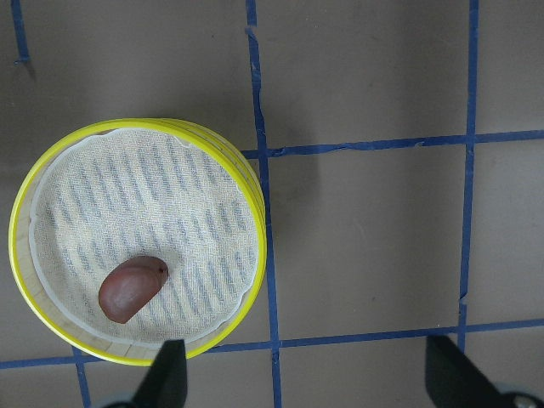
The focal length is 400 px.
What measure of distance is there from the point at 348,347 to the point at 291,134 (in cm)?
27.1

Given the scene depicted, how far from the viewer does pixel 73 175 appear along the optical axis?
0.350 meters

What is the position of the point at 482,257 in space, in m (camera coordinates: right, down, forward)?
(0.249, 0.064, 0.471)

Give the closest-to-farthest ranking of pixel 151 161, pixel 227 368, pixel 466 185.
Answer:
pixel 151 161 < pixel 466 185 < pixel 227 368

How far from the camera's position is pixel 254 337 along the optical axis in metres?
0.485

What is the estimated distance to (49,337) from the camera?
479mm

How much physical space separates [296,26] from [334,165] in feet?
0.494

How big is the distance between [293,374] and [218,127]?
31.7 cm

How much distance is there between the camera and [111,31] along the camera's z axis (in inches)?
15.96

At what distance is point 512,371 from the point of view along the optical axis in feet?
1.662

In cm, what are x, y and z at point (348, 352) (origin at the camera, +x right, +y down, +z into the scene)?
(9.3, 18.5, 49.3)

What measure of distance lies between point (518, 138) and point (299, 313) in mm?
320

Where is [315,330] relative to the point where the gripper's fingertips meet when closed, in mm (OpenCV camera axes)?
(40, 97, 325)

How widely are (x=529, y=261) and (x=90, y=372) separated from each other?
554mm

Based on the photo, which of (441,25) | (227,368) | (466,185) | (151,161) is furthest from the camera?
(227,368)

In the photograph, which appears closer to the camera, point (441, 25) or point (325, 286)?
point (441, 25)

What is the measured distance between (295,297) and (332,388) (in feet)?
0.445

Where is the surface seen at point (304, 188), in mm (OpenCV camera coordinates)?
(35, -18, 446)

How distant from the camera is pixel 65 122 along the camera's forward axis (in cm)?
42.4

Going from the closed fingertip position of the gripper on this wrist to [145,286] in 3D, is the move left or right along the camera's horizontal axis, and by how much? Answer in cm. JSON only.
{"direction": "left", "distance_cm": 12.8}

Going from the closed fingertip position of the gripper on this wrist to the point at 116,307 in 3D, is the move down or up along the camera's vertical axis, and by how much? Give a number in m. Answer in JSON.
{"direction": "down", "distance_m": 0.036}

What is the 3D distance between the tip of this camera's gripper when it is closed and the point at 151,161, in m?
0.244

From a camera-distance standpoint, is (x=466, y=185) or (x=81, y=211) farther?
(x=466, y=185)

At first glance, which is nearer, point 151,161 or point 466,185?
point 151,161

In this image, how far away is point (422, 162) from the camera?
0.443 m

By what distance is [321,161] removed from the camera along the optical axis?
44.0 centimetres

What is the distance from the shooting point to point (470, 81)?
1.397 ft
